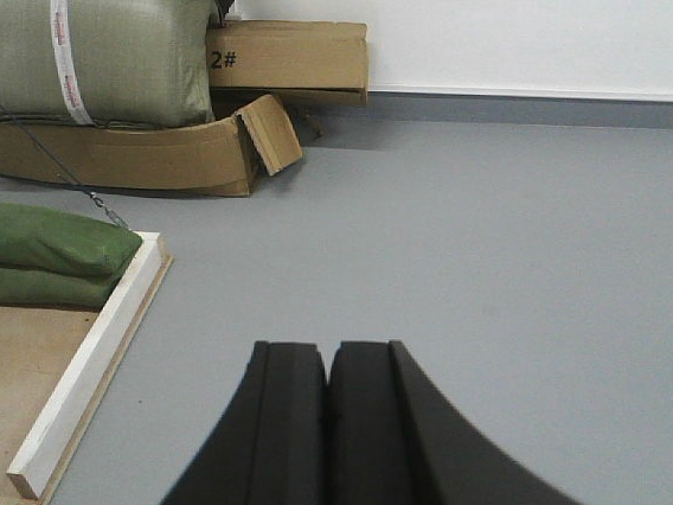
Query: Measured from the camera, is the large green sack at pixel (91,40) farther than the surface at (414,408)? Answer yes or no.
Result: yes
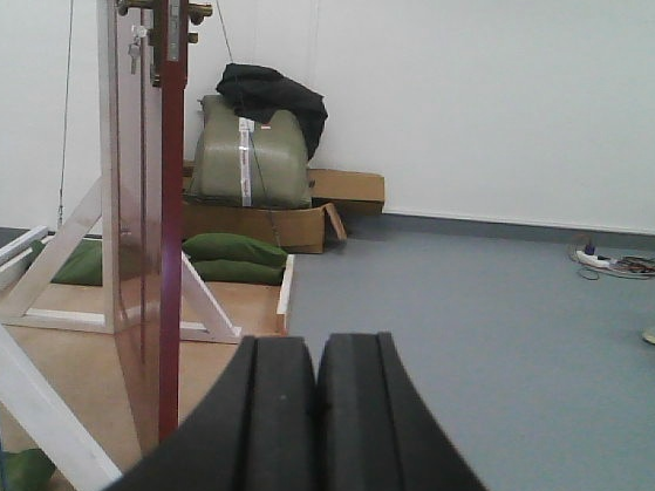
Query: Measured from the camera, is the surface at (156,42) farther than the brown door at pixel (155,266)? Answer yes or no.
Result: no
